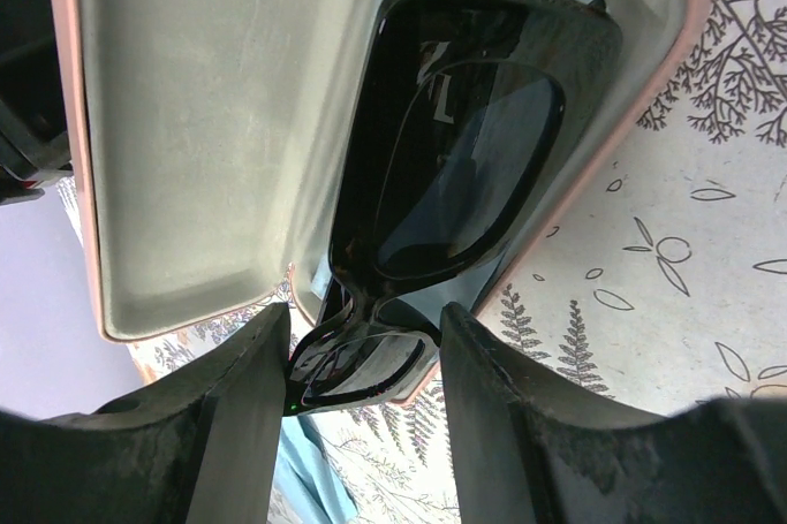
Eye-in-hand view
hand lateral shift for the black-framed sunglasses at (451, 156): right 1.9 cm
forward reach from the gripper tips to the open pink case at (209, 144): 3.1 cm
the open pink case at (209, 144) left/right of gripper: left
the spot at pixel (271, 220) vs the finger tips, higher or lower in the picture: higher
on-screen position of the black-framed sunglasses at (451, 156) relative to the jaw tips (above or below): above
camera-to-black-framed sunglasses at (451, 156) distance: 10.9 cm
